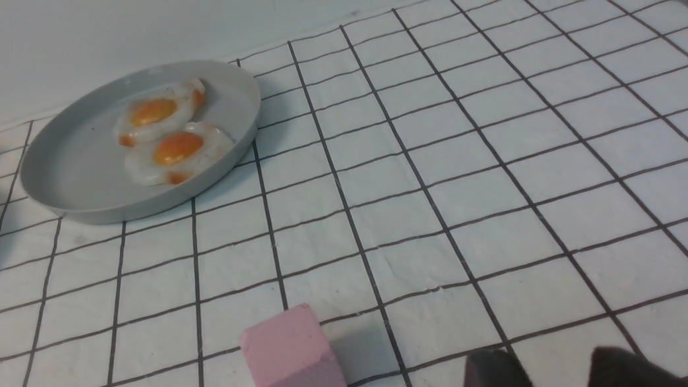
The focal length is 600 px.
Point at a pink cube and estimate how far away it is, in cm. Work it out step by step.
Position in the image: (297, 373)
Edge pixels: (256, 385), (330, 349)
Apparent span = √((330 - 256)² + (385 - 349)²) = 82 px
True span ≈ 3.3 cm
Depth = focal length · true span / apparent span = 600 · 3.3 / 82 = 24.1 cm
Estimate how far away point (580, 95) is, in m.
0.381
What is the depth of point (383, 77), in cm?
45.3
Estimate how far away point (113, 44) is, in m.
0.525
